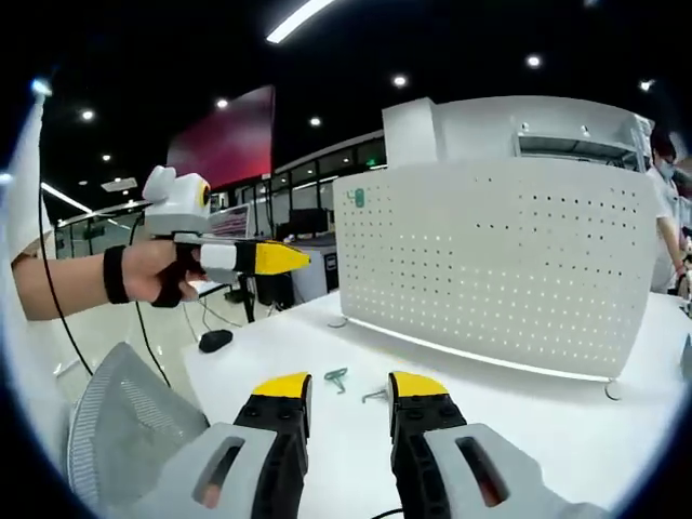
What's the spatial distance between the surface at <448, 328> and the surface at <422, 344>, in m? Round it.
0.08 metres
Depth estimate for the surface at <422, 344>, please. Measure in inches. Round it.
18 inches
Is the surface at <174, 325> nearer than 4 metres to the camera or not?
yes
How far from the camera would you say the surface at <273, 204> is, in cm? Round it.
555 centimetres
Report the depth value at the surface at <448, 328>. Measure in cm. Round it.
41 centimetres
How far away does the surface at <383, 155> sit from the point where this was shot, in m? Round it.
3.48 metres
